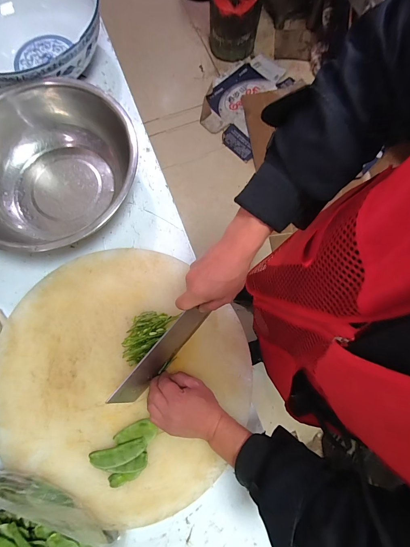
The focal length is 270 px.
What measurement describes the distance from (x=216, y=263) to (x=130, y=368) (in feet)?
0.846

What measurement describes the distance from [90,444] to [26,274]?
1.204 feet

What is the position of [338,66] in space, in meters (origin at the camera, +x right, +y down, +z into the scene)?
(0.125, -0.194, 0.274)

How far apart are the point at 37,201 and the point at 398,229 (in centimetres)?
67.8

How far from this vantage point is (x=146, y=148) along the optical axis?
0.656m

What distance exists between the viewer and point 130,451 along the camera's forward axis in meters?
0.424

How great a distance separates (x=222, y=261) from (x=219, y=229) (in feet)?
3.998

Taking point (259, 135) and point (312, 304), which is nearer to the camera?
point (312, 304)

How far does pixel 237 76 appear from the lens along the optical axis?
6.332 feet

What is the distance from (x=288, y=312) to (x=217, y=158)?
1.476 metres

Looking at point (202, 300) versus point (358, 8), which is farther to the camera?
point (358, 8)

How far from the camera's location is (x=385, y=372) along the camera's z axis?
193 millimetres

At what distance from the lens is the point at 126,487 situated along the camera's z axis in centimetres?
42.4

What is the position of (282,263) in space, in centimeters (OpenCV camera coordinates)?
(12.1, -1.5, 43.7)

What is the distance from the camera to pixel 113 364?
1.564 ft

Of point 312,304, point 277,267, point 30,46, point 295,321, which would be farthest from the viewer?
point 30,46

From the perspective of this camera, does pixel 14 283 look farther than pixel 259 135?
No

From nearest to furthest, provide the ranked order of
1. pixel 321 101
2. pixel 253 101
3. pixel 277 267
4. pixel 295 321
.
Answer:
pixel 321 101, pixel 295 321, pixel 277 267, pixel 253 101

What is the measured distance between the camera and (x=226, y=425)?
0.399m

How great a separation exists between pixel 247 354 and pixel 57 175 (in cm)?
58.1

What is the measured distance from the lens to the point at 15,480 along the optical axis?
15.86 inches

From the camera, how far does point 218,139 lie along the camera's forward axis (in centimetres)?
174.9

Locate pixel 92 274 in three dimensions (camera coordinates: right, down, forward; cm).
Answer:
(-21.9, 0.3, 51.7)
